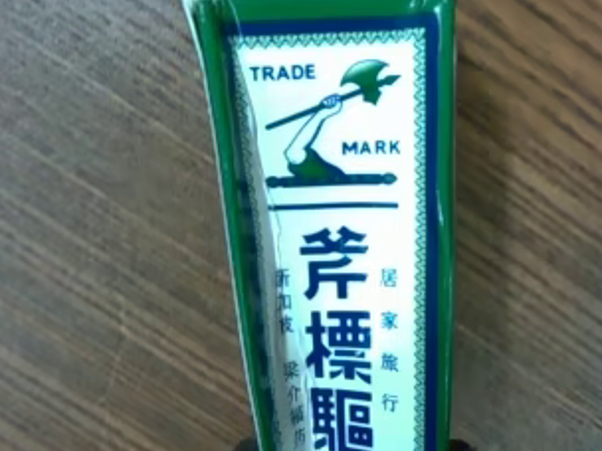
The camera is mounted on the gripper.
distant one of point (387, 115), point (149, 238) = Point (149, 238)
viewer distance to point (101, 238) = 4.3 inches
viewer distance to point (505, 163) = 3.9 inches
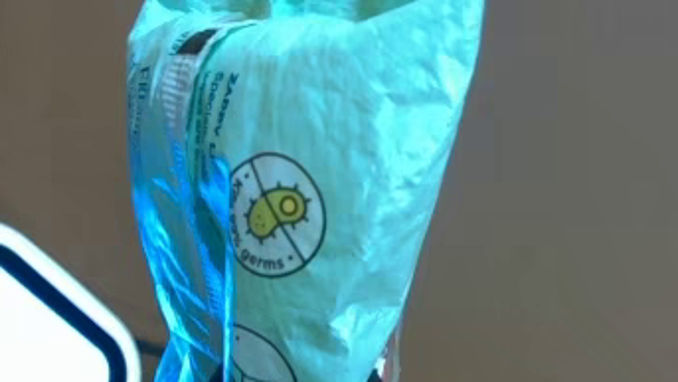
distant one of point (400, 99), point (528, 84) = Point (528, 84)
viewer distance to point (255, 341) = 2.8 inches
viewer distance to point (14, 66) = 9.6 inches
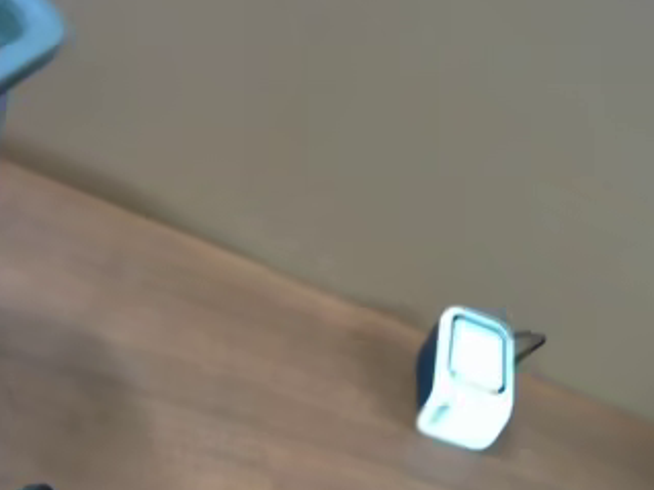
viewer distance to point (281, 33) = 25.4 inches
viewer distance to point (404, 56) = 25.2 inches
